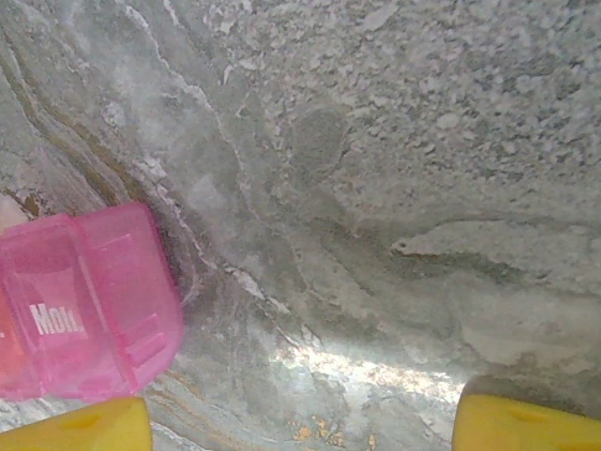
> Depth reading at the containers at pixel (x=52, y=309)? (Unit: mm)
99
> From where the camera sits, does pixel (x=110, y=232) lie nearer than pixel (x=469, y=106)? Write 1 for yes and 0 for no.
0
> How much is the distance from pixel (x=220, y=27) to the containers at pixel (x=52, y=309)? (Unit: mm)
66
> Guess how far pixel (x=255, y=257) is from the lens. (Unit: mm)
103
